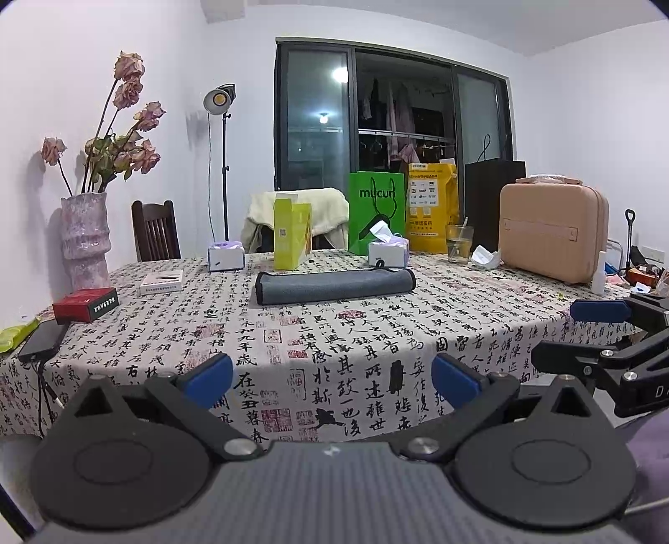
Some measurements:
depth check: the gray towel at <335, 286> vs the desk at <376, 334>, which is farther The gray towel.
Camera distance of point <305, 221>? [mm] Approximately 870 mm.
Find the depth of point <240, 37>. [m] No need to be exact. Approximately 1.87 m.
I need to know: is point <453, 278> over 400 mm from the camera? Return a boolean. True
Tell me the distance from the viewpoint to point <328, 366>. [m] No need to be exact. Approximately 0.34 m.
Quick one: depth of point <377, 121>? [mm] Approximately 3091 mm.
